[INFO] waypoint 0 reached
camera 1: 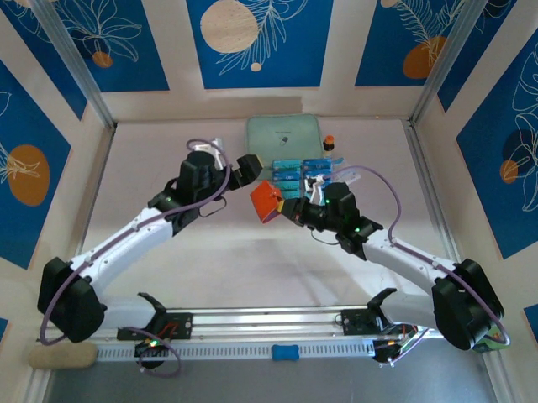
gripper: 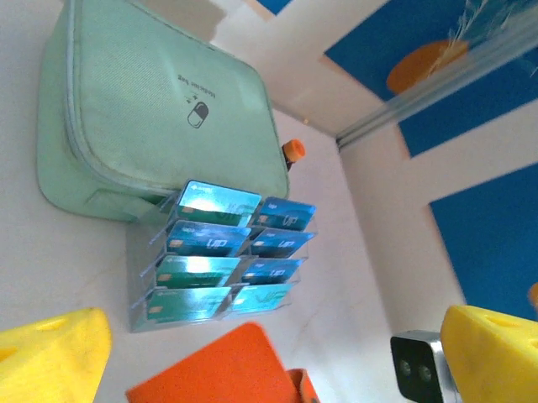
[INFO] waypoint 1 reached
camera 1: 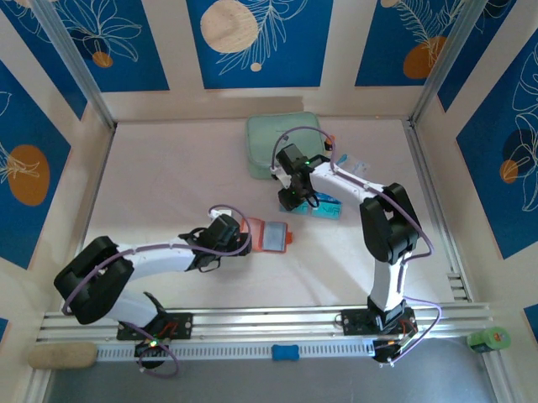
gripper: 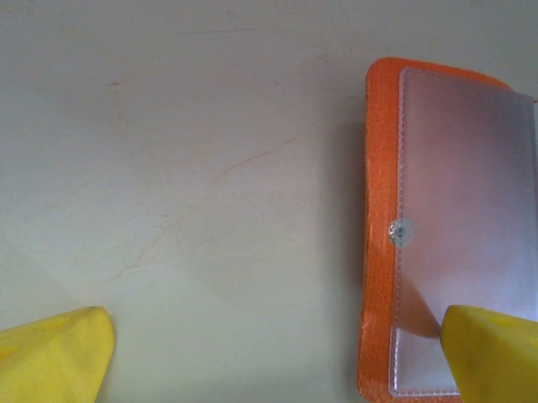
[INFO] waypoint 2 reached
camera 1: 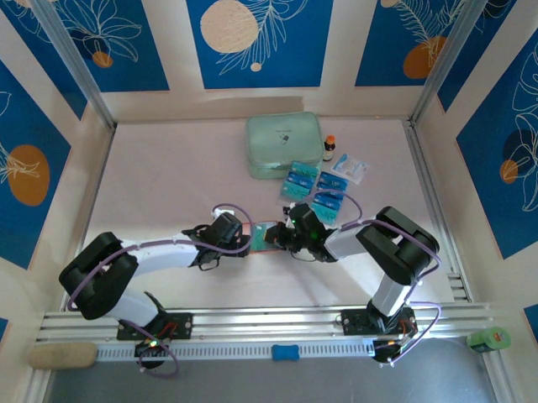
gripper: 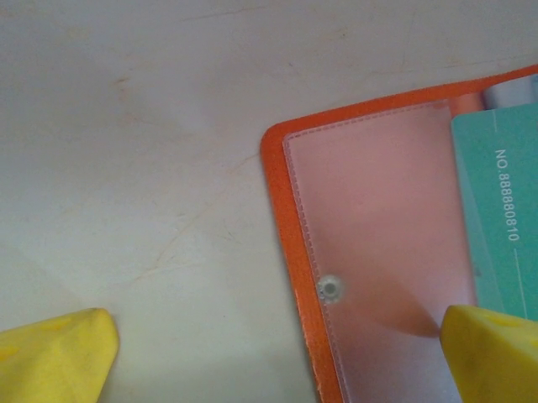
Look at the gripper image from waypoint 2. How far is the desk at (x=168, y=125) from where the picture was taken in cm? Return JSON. {"result_cm": 10.0}
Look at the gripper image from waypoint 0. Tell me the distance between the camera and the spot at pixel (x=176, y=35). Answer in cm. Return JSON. {"result_cm": 37.1}
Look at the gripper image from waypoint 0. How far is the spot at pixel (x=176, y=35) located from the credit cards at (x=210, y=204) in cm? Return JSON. {"result_cm": 20.9}
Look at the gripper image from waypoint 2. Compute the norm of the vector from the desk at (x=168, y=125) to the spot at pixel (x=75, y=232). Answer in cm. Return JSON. {"result_cm": 4.2}
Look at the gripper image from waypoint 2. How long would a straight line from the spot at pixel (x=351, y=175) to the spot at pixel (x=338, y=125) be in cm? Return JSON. {"result_cm": 1.6}
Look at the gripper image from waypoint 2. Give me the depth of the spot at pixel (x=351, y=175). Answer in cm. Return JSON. {"result_cm": 10.3}
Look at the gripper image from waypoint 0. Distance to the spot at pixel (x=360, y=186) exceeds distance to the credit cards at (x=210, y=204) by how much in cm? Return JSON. {"result_cm": 51.6}
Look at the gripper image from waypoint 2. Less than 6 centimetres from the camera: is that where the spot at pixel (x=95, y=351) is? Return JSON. {"result": false}
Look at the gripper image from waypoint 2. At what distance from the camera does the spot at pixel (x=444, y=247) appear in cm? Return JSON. {"result_cm": 10.3}
